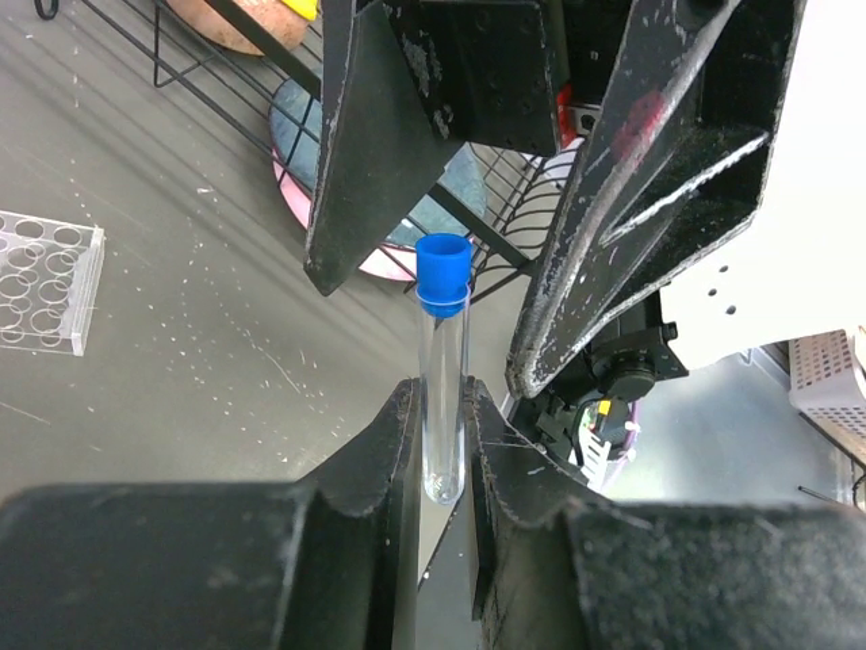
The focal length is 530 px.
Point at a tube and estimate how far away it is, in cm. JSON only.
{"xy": [443, 253], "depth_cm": 11.7}
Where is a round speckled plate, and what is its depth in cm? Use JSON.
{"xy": [393, 263], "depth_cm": 43.2}
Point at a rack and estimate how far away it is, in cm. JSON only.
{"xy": [521, 183], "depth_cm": 60.6}
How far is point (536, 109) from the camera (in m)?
0.159
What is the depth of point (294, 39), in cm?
47.5
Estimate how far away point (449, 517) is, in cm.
42.0
